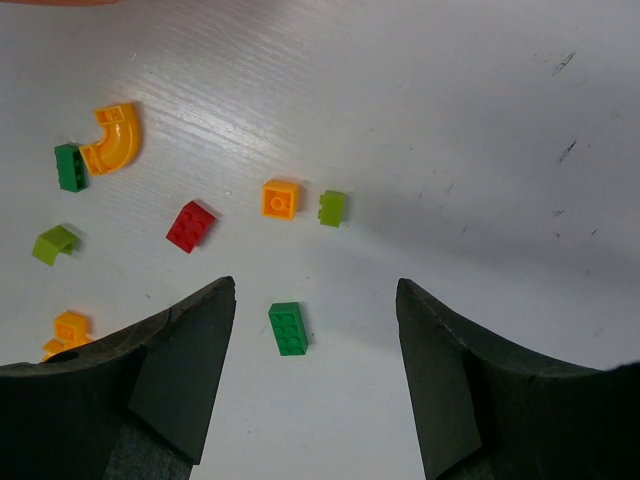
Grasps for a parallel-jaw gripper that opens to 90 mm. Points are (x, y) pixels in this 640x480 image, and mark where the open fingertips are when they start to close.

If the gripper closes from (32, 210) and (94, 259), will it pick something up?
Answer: Yes

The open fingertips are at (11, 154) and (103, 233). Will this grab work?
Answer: No

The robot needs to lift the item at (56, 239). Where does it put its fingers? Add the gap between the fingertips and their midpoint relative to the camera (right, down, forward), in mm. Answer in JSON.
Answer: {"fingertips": [[33, 223], [85, 259]], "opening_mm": 36, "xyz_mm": [-161, 3, 233]}

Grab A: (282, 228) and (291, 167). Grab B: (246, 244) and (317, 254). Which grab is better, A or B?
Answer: A

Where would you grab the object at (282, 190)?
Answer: [[245, 193], [320, 202]]

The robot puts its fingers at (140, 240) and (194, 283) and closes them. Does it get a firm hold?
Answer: No

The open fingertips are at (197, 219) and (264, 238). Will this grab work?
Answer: No

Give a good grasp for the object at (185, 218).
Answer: [[162, 203], [221, 247]]

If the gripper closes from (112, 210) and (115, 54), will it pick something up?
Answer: Yes

